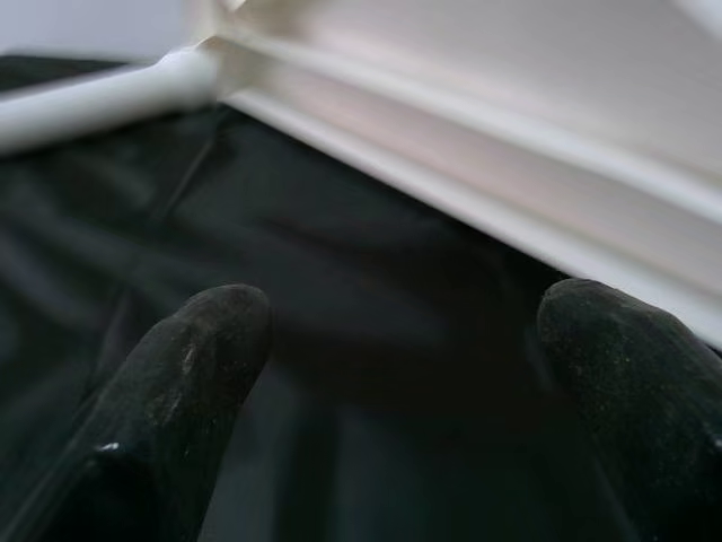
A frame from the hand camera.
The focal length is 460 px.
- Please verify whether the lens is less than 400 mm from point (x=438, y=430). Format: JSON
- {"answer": true}
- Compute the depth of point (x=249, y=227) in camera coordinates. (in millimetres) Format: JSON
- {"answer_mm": 265}
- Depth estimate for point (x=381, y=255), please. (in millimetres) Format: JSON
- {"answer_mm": 250}
